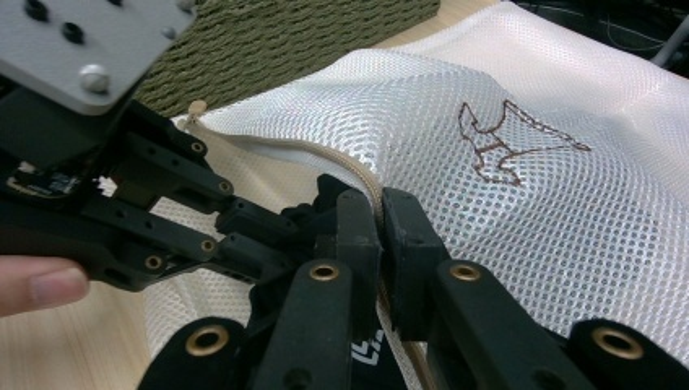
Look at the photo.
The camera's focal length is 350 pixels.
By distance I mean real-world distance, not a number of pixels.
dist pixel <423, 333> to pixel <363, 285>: 1.8 centimetres
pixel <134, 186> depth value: 15.2 centimetres
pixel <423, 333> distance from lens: 8.2 centimetres
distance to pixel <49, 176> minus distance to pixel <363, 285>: 3.1 centimetres
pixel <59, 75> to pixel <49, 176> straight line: 5.0 centimetres
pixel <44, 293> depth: 11.1 centimetres
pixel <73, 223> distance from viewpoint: 11.6 centimetres
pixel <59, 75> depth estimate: 7.8 centimetres
